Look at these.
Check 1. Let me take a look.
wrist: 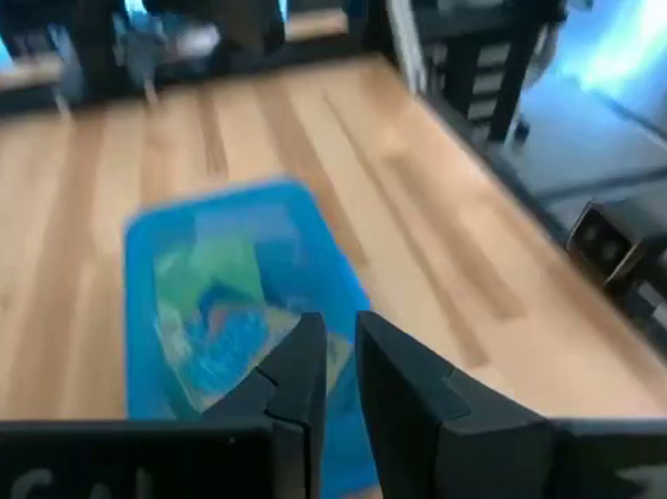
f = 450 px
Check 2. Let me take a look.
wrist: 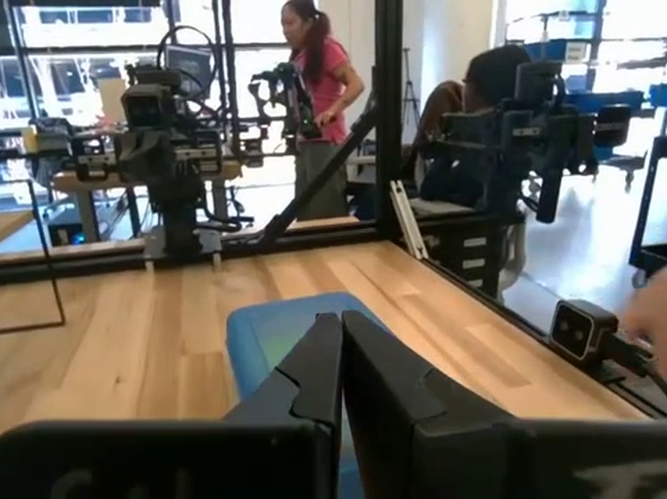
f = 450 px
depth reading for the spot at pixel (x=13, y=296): 606 millimetres.
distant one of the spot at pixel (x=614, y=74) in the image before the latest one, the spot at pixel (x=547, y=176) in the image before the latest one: The spot at pixel (x=614, y=74) in the image before the latest one.
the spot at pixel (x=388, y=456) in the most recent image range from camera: 69 millimetres.
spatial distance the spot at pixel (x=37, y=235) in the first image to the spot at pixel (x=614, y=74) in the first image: 2820 millimetres.
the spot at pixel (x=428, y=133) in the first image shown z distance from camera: 486 millimetres.
